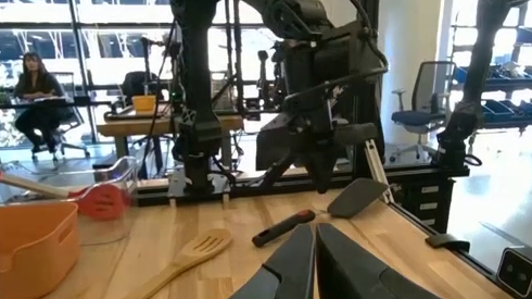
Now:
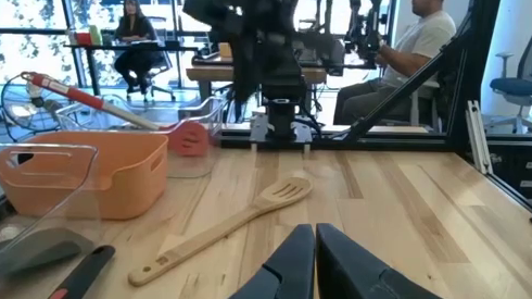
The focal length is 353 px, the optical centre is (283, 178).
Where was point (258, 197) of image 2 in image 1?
[179, 254]
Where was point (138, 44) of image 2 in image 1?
[42, 101]
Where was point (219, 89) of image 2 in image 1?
[138, 141]
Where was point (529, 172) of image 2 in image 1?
[425, 196]
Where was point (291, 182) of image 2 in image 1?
[211, 234]
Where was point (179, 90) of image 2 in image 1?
[94, 145]
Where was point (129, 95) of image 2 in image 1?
[35, 155]
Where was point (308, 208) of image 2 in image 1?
[230, 258]
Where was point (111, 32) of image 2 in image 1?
[9, 89]
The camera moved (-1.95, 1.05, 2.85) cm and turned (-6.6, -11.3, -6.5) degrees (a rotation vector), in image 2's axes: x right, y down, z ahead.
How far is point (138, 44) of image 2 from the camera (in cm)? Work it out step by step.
In image 1: (42, 101)
Lens distortion: small
Without the rotation = (42, 101) rotated by (6.6, 11.3, 6.5) degrees = (138, 46)
Parallax in y = 46 - 44 = 2 px, too small to triangulate
Depth ≈ 368.0 cm
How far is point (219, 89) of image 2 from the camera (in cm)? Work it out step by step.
In image 1: (138, 141)
Lens distortion: small
Without the rotation = (138, 141) rotated by (6.6, 11.3, 6.5) degrees = (219, 91)
Parallax in y = 91 - 89 = 2 px, too small to triangulate
Depth ≈ 215.0 cm
